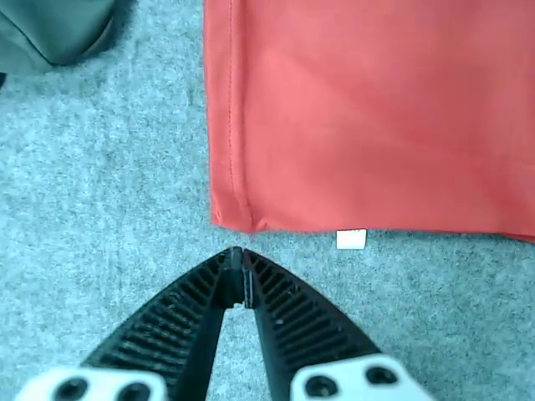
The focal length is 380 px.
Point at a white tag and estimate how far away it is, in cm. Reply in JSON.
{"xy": [351, 240], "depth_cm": 20.3}
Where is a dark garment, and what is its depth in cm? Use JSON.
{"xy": [58, 29], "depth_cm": 17.2}
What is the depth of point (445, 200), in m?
0.192
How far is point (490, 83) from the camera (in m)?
0.191
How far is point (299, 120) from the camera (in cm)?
19.1
